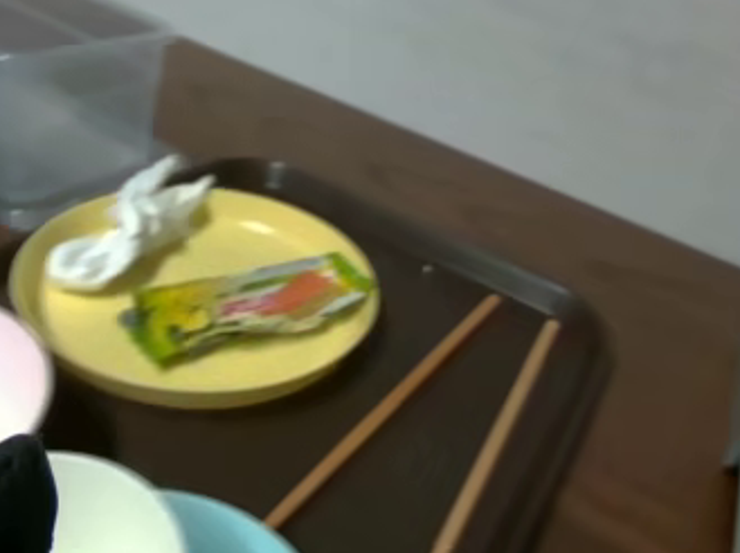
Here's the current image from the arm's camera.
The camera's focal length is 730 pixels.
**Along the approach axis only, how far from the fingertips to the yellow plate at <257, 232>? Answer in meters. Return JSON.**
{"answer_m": 0.342}

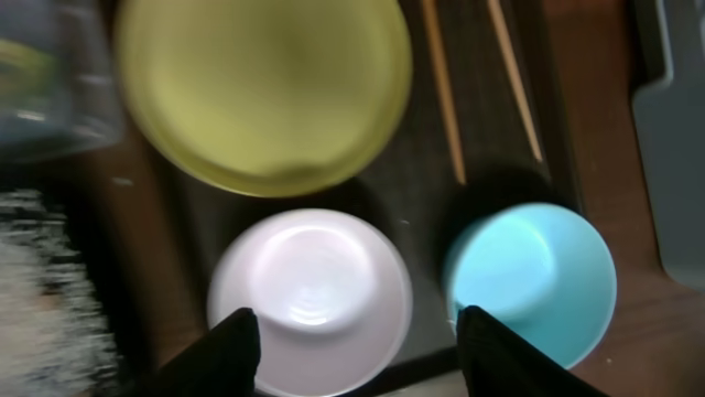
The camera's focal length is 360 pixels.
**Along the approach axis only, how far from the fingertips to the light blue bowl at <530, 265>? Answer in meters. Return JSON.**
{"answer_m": 0.158}

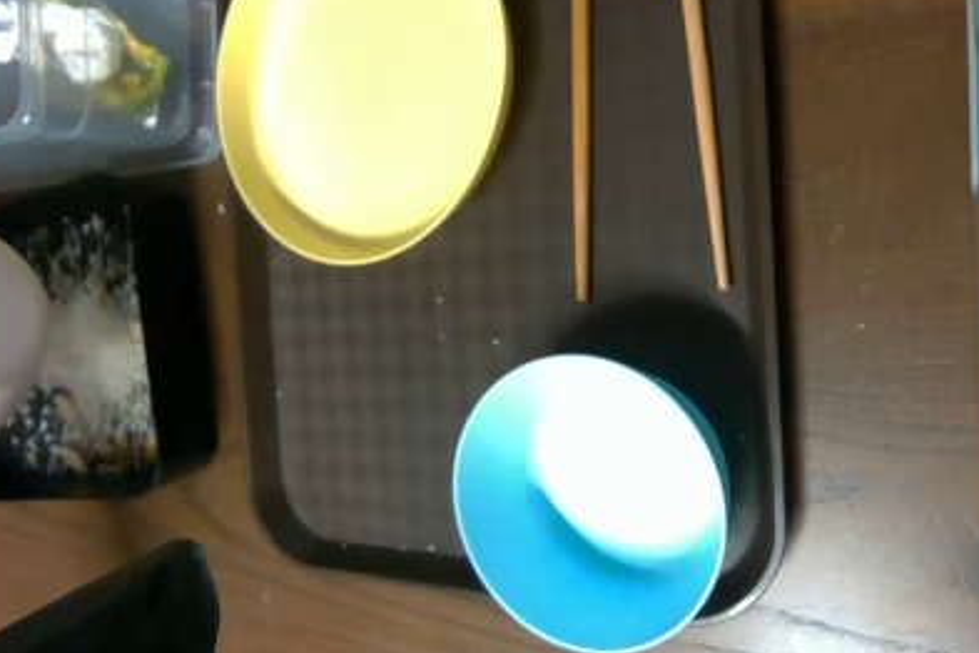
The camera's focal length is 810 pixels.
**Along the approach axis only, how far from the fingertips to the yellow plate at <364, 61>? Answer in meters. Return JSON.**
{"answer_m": 0.350}

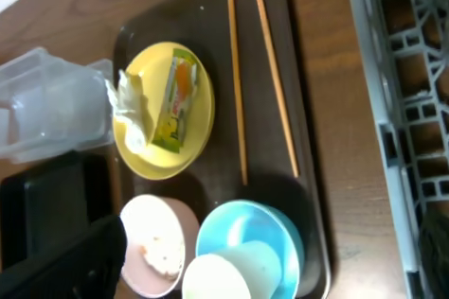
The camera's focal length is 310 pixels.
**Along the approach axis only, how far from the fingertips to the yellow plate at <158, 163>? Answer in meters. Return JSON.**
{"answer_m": 0.294}

